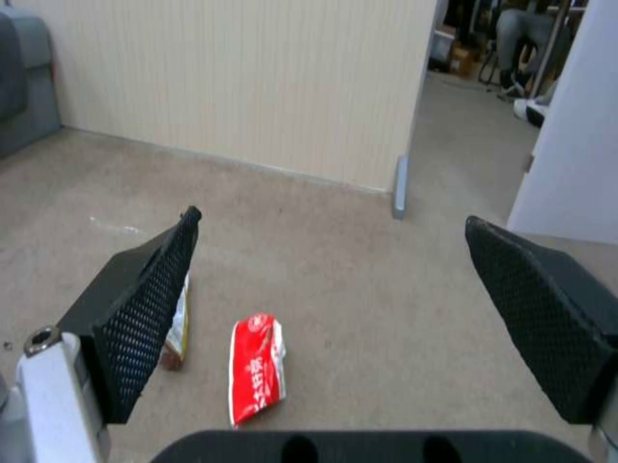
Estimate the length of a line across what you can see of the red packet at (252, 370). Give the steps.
Physical span ≈ 9.4 cm
Edges: (228, 370), (284, 370)
Apparent span = 284 − 228 = 56 px
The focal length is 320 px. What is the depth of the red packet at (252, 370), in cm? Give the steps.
Distance = focal length × physical span ÷ apparent span = 320 × 9.4 ÷ 56 = 53.7 cm
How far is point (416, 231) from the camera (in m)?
0.97
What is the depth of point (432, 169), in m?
1.36
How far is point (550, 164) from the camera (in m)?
0.96
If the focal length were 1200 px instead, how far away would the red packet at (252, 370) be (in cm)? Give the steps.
Distance = focal length × physical span ÷ apparent span = 1200 × 9.4 ÷ 56 = 201.4 cm
